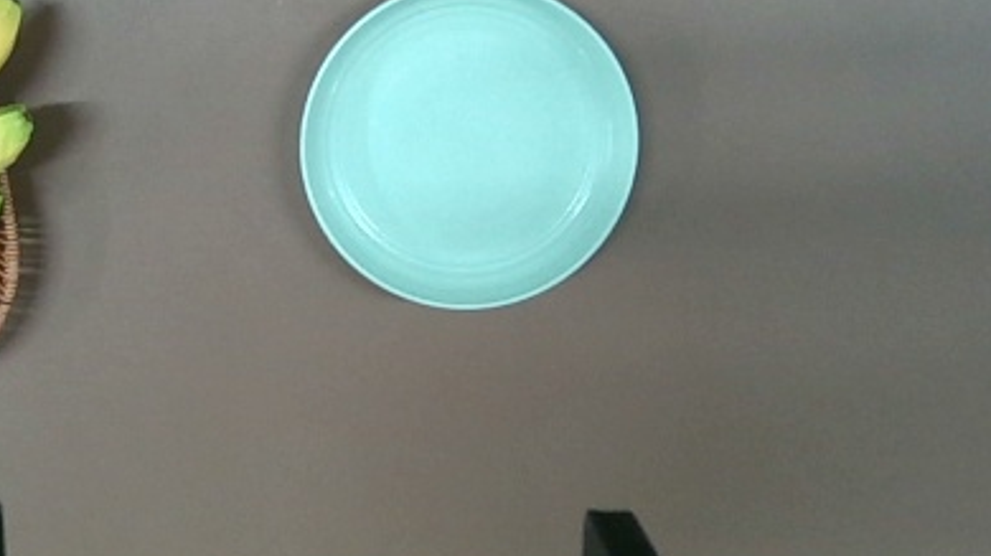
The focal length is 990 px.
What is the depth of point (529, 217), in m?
0.609
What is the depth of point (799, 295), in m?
0.623
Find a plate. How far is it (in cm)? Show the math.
Position in the image: (468, 118)
Opposite edges: (301, 143), (639, 143)
Size in the image = 639 - 301 = 338 px
Physical size ≈ 20.0 cm
Depth = focal length × physical size / size in the image = 990 × 20.0 / 338 = 58.6 cm
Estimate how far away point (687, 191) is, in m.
0.610
